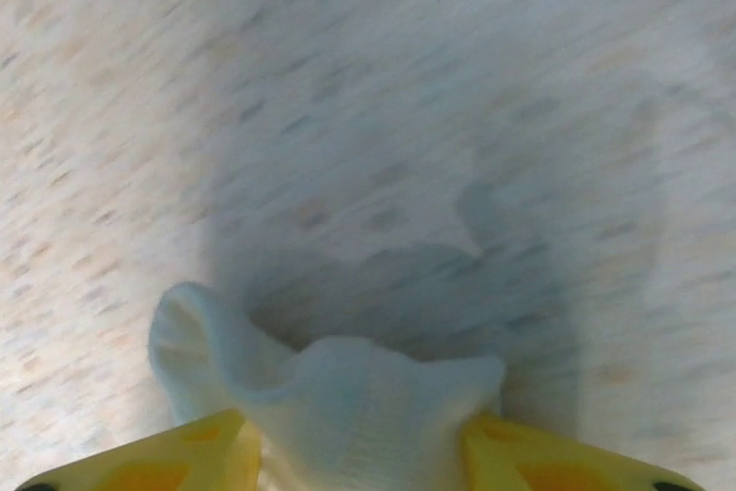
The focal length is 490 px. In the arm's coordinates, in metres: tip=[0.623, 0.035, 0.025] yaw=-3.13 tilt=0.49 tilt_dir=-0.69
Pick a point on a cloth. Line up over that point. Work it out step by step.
Cloth: at (357, 419)
Spot straight below the gripper: (348, 432)
Error right in the picture ≈ 0.005 m
Error up in the picture ≈ 0.008 m
Picture right, in the arm's axes = (cos(yaw), sin(yaw)) = (cos(-3.13), sin(-3.13)) = (-1.000, -0.012)
Picture up, in the arm's axes = (-sin(yaw), cos(yaw)) = (0.012, -1.000)
Move = error right * picture right + error up * picture up = 0.005 * (-1.000, -0.012) + 0.008 * (0.012, -1.000) = (-0.005, -0.008) m
Goal = tip + move = (0.623, 0.035) + (-0.005, -0.008) = (0.618, 0.027) m
Distance to move = sqrt((-0.005)^2 + (-0.008)^2) = 0.009 m
Lined up to begin with (within 0.02 m)? 0.009 < 0.02, so yes
